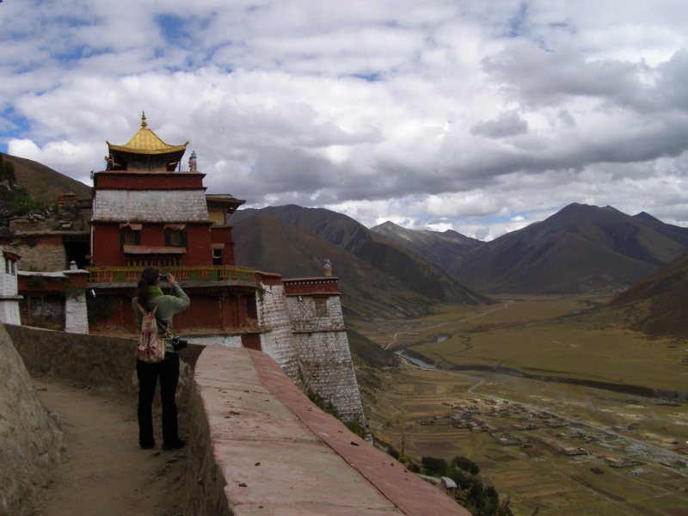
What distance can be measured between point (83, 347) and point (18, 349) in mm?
2023

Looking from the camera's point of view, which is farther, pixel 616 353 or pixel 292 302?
pixel 616 353

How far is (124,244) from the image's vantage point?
22.0m

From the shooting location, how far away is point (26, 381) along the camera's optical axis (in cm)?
568

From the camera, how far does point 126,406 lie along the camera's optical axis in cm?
826

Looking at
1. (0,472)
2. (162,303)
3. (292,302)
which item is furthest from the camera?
(292,302)

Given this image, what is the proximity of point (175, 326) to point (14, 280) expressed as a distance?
506 centimetres

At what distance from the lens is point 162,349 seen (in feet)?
19.6

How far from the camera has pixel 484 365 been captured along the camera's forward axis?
70.4 metres

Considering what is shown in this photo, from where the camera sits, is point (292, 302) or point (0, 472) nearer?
point (0, 472)

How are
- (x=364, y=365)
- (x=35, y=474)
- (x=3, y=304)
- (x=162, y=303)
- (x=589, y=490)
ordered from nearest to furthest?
(x=35, y=474) → (x=162, y=303) → (x=3, y=304) → (x=589, y=490) → (x=364, y=365)

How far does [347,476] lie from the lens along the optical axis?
3.04m

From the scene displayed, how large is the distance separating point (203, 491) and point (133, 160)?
2398 cm

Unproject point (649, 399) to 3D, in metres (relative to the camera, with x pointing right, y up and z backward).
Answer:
(25.13, -11.63, -49.59)

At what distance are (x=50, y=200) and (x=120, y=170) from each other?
3624 cm

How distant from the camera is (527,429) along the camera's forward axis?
40031 millimetres

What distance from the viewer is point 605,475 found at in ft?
101

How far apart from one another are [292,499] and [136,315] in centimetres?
417

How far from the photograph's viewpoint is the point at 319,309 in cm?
2312

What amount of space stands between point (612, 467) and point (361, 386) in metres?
20.8

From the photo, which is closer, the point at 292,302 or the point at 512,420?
the point at 292,302

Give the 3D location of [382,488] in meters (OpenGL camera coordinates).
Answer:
(0.19, -1.12, -2.93)

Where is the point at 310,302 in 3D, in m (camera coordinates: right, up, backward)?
(-1.30, -1.70, -23.11)
